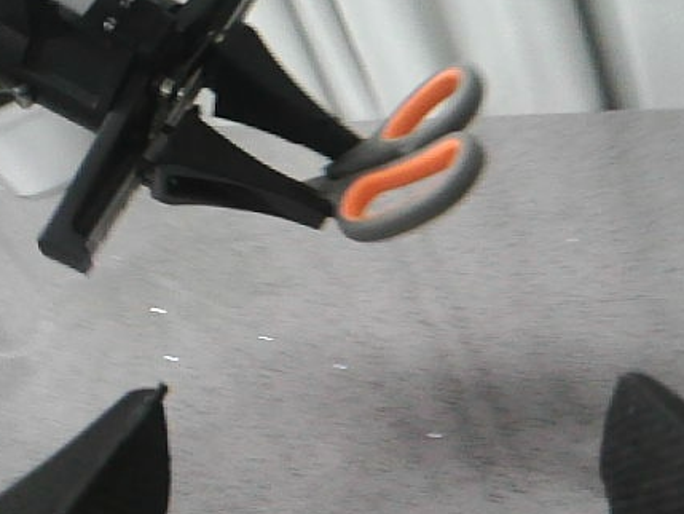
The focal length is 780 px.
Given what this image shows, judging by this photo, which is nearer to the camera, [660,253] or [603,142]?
[660,253]

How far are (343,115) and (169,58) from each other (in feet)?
2.006

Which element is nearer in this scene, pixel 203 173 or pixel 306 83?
pixel 203 173

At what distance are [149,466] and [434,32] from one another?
73.4cm

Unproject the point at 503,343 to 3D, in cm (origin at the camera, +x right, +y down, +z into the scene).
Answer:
(10.1, 5.4, 48.5)

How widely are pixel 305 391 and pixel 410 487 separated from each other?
0.127 m

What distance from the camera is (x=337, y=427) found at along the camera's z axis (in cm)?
48.4

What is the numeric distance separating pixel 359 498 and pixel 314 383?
114 millimetres

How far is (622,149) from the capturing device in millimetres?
619

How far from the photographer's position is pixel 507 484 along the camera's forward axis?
396 mm

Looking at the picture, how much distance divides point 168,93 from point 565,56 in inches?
19.27

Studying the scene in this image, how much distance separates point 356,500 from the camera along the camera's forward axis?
428 millimetres

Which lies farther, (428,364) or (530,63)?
(530,63)

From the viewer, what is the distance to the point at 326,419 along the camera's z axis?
49.4 cm

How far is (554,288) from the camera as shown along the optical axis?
50.9 centimetres

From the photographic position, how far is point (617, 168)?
0.599 meters

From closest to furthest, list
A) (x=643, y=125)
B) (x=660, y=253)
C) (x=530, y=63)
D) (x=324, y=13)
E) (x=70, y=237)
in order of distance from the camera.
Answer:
(x=70, y=237) → (x=660, y=253) → (x=643, y=125) → (x=530, y=63) → (x=324, y=13)

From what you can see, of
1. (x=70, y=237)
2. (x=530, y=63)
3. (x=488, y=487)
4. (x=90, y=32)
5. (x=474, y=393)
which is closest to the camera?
(x=70, y=237)

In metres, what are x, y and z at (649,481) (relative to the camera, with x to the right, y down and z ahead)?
(0.038, 0.028, 0.097)

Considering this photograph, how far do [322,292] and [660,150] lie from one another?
0.944 ft

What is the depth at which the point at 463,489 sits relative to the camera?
405mm

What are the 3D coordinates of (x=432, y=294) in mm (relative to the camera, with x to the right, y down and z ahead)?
(66, 27, 561)

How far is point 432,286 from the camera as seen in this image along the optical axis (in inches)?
22.38
